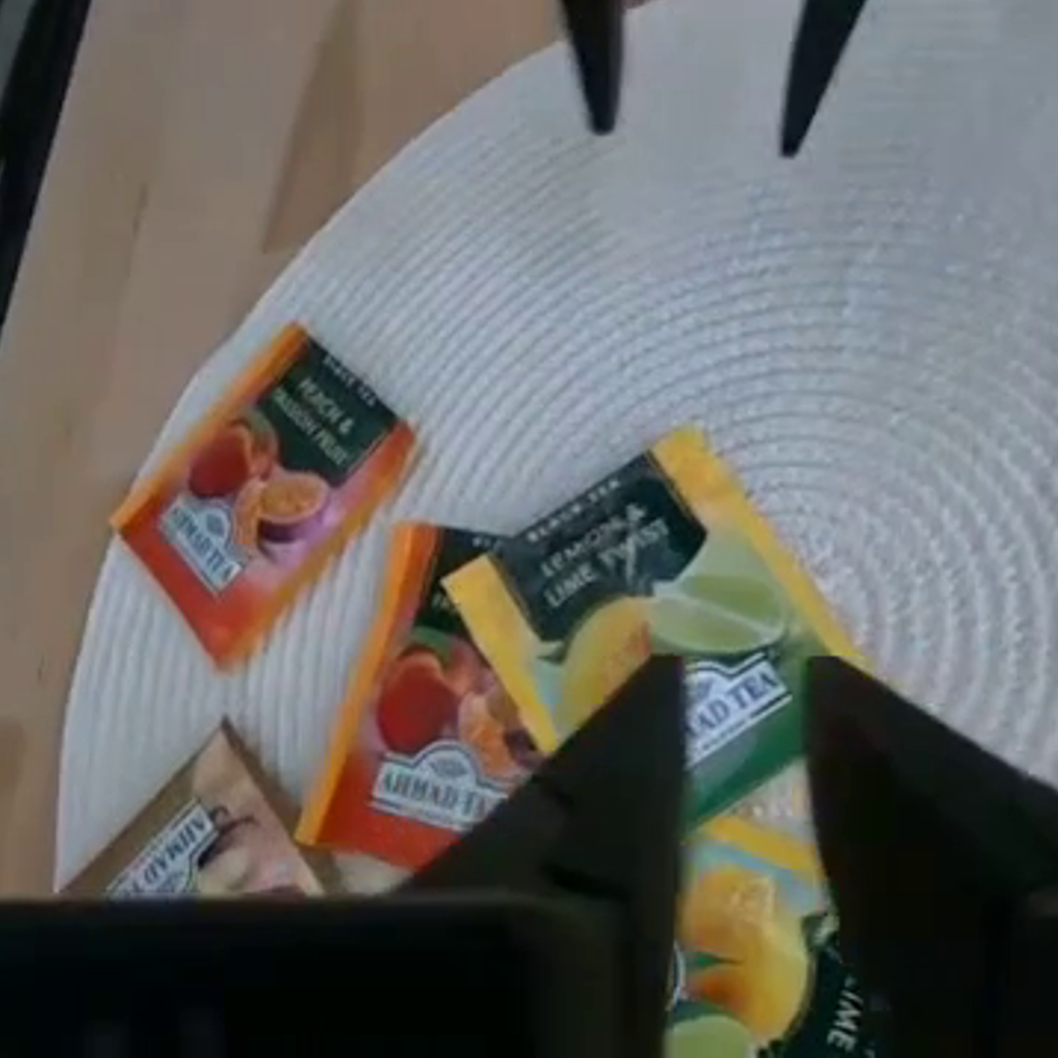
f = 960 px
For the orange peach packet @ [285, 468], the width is 3 inches.
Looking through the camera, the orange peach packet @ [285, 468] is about 10 inches away.
